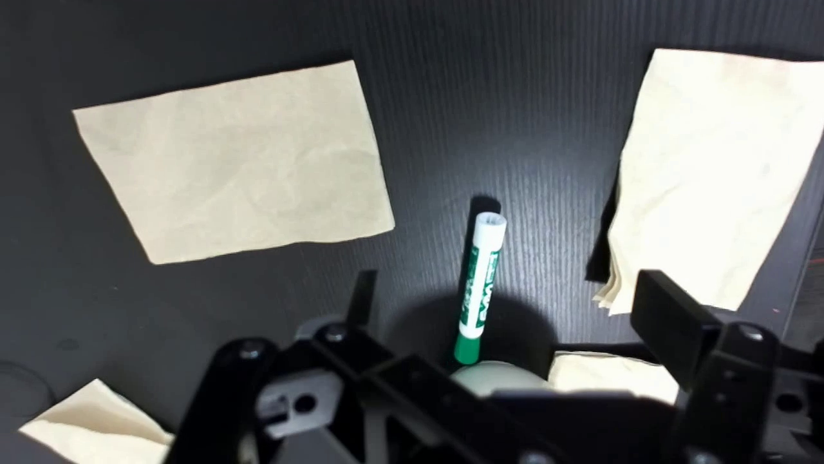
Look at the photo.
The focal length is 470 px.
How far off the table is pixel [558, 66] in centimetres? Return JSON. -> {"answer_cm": 0.0}
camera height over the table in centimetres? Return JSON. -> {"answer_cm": 25.6}
